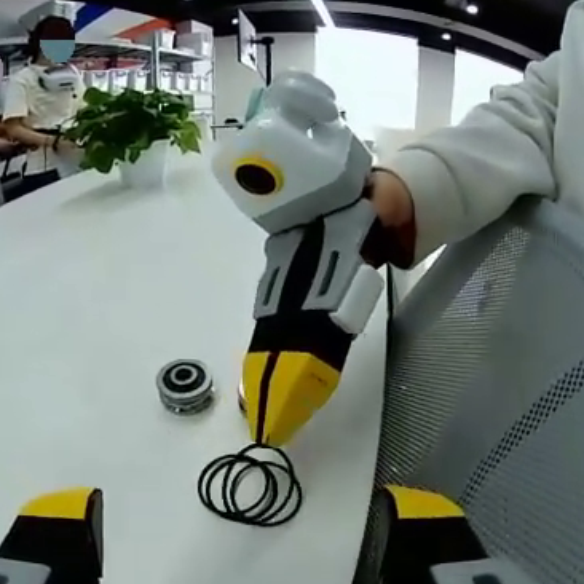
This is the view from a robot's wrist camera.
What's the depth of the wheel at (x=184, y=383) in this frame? That's 23.7 centimeters.
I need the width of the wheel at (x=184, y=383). Best guess: 4.1 centimeters.
